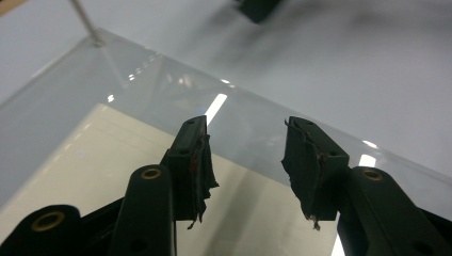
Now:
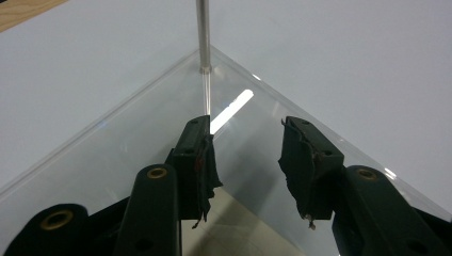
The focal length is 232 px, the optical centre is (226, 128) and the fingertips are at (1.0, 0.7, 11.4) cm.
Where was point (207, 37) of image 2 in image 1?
[91, 20]
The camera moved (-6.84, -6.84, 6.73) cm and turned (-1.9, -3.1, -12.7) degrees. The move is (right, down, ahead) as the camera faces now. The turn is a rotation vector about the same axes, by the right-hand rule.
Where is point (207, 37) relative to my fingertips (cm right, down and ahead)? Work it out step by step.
Same point in image 1: (91, 20)
Lens distortion: small
Corrected for the turn = (91, 20) rotated by (1.9, 3.1, 12.7) degrees = (132, -12)
Parallax in x = 132 − 207 = -75 px
Pixels from centre = 132 − 226 = -94 px
Depth = (focal length × move right − pixels from centre × move ahead) / parallax = (232 × (-6.84) − (-94) × 6.73) / (-75) = (-1586.88 − (-632.62)) / (-75) = -954.26 / (-75) = 12.7 cm
Right of the camera = (x − centre x) × depth / focal length = (207 − 226) × 12.7 / 232 = -1.0 cm
Down from the camera = (y − centre y) × depth / focal length = (37 − 128) × 12.7 / 232 = -5.0 cm
From the fingertips = (right, down, depth) − fingertips = (-1.0, -5.0, 12.7) − (1.0, 0.7, 11.4) = (-2.0, -5.7, 1.3) cm
Would closing now pinch that exact spot? no
